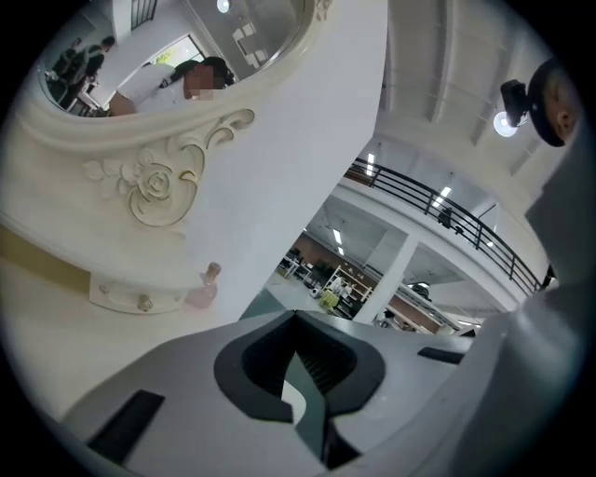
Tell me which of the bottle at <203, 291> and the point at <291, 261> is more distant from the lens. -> Seen from the camera, of the bottle at <203, 291> and the point at <291, 261> the further one is the point at <291, 261>.
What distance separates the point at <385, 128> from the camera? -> The distance from the camera to the point at <385, 128> is 3.020 meters.
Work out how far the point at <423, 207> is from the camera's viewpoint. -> From the viewpoint of this photo, the point at <423, 207> is 2.400 meters away.
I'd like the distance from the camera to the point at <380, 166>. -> The point at <380, 166> appears at a camera distance of 2.808 meters.
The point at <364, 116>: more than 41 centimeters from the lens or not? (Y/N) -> Y.
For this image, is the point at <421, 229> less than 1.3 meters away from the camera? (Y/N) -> N.
